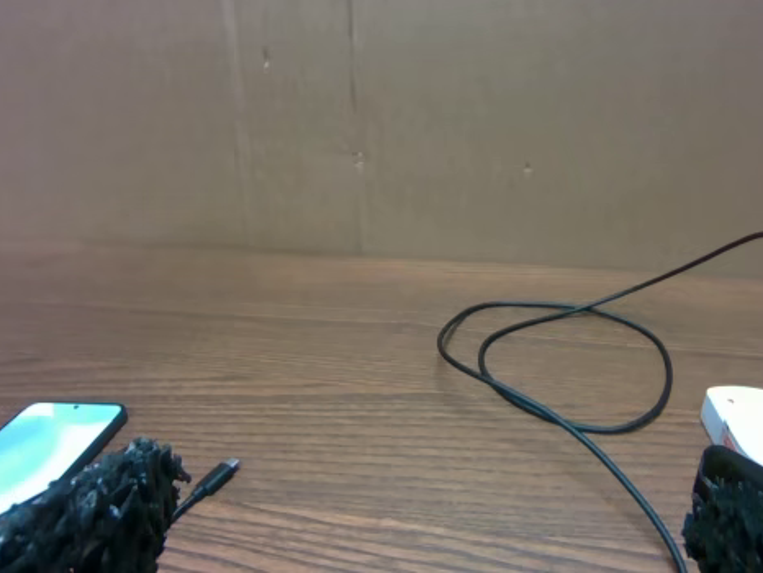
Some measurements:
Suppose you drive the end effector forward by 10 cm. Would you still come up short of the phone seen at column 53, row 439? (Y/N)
Y
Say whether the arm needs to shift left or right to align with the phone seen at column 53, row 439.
left
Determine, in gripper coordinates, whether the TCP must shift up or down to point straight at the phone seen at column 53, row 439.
down
